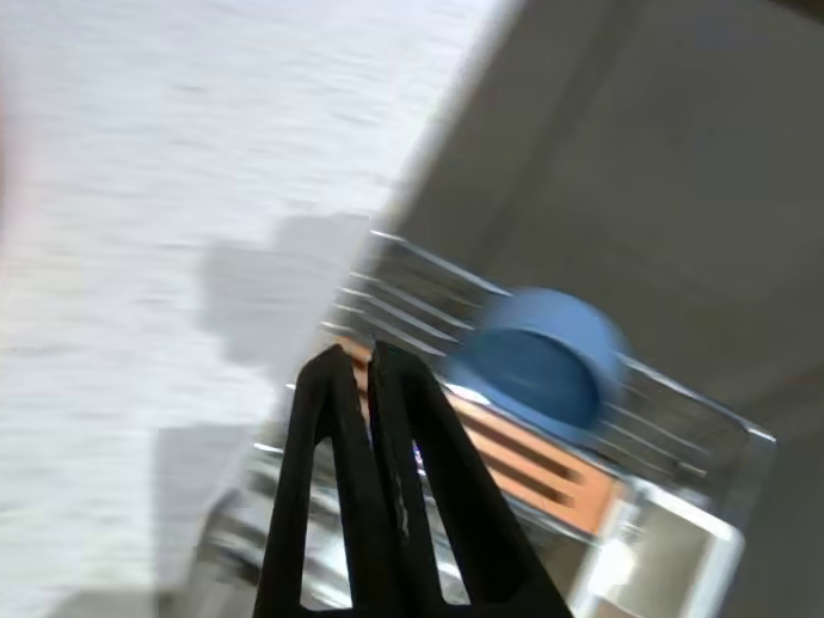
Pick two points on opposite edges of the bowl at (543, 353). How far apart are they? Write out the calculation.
Actual span ≈ 8.8 cm
Edge pixels: (512, 414), (574, 296)
Apparent span = √((574 - 512)² + (414 - 296)²) = 133 px
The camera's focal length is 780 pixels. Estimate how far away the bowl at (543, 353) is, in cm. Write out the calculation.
Depth = focal length × actual span / apparent span = 780 × 8.8 / 133 = 51.6 cm
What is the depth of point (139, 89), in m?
0.270
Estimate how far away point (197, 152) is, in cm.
26.2
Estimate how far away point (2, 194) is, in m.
0.256
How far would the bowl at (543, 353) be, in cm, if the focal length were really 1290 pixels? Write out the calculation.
Depth = focal length × actual span / apparent span = 1290 × 8.8 / 133 = 85.4 cm
